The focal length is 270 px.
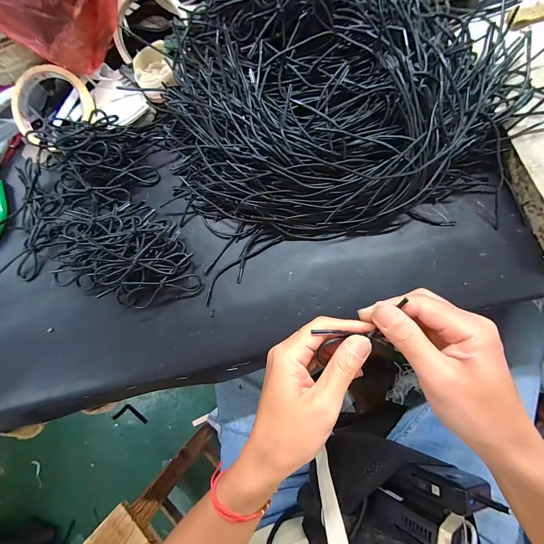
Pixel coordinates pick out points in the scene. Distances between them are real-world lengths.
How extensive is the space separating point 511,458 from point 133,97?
1.540 feet

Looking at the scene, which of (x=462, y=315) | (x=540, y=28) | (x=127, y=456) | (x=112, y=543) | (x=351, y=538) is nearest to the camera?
(x=462, y=315)

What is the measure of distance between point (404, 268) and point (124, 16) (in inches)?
17.40

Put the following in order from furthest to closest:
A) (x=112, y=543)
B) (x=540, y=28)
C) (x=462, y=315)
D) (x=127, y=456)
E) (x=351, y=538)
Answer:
1. (x=127, y=456)
2. (x=112, y=543)
3. (x=540, y=28)
4. (x=351, y=538)
5. (x=462, y=315)

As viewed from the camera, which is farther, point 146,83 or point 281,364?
point 146,83

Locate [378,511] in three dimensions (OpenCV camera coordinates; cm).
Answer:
(11.5, 25.8, 29.1)

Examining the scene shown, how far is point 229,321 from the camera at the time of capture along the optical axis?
278 mm

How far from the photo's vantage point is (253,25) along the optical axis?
277 millimetres

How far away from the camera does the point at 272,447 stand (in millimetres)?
176

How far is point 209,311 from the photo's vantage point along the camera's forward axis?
0.28 meters

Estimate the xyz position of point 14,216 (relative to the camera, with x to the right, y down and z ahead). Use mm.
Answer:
(-303, -65, 318)

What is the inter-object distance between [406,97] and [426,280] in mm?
172

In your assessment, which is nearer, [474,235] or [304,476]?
[474,235]

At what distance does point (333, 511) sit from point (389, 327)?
200 millimetres

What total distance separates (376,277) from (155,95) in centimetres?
32.6

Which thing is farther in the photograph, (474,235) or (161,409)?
(161,409)

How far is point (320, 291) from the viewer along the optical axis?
0.901 feet

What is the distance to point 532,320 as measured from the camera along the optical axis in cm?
38.0

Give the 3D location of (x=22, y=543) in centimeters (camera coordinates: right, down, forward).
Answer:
(-79.1, 86.1, 85.6)

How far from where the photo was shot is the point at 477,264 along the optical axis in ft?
0.88

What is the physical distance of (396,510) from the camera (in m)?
0.29

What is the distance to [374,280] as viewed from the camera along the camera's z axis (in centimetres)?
27.4

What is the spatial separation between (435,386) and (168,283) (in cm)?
24.0
